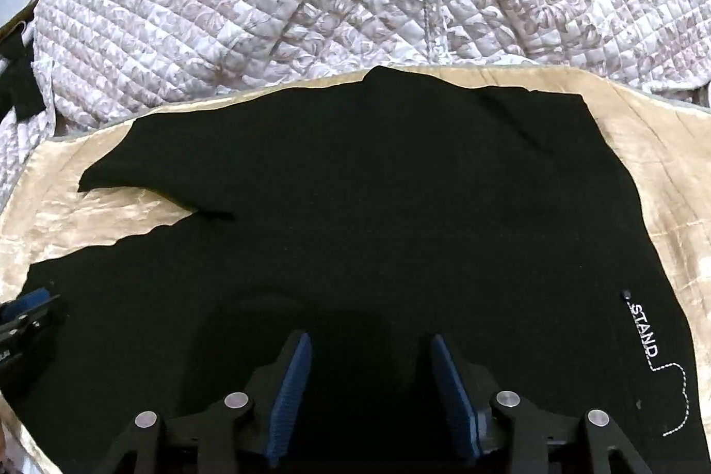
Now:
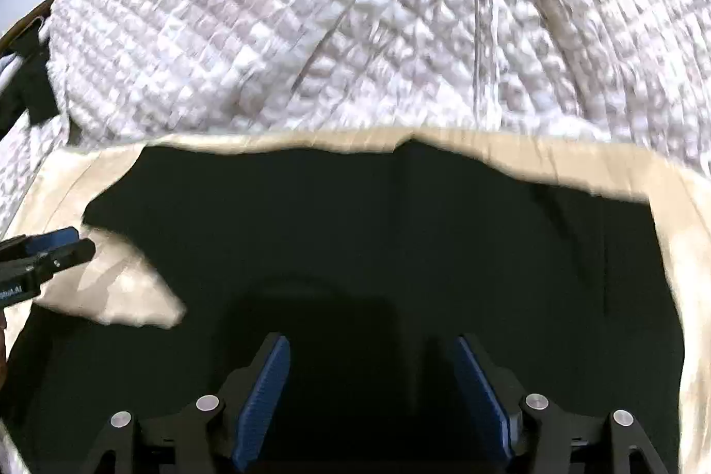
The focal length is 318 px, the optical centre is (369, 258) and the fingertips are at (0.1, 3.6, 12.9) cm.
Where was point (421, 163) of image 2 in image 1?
[387, 89]
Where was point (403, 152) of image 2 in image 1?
[371, 78]
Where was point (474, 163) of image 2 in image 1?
[430, 79]
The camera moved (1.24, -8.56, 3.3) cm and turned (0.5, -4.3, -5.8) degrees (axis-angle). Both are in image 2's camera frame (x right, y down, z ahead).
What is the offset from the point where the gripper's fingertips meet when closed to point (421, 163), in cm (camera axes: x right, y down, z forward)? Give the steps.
In image 1: (387, 89)
Lens distortion: too large to triangulate
Estimated depth ~ 21.9 cm
Right of the camera ~ 3.7 cm
Down from the camera ~ -6.8 cm
From the fingertips = (right, down, depth) - fingertips = (3.7, -6.8, 21.9) - (0.1, 3.6, 12.9) = (3.6, -10.4, 9.0) cm
Between the fingers? no
